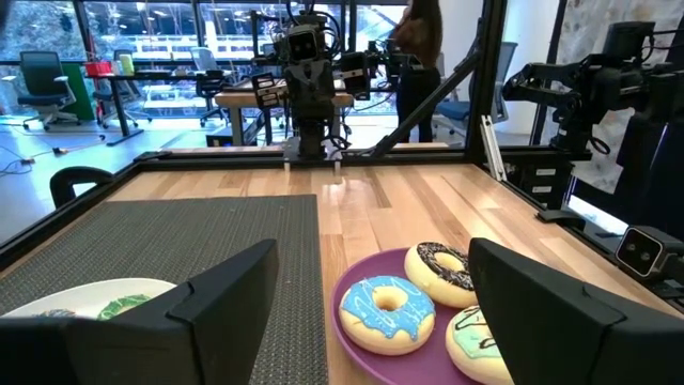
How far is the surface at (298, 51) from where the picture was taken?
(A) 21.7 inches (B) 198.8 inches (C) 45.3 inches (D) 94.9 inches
A
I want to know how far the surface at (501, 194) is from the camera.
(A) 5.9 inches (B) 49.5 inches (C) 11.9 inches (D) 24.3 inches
D
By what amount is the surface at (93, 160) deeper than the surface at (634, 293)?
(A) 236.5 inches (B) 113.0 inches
B
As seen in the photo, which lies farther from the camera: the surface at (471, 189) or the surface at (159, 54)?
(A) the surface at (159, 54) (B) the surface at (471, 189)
A
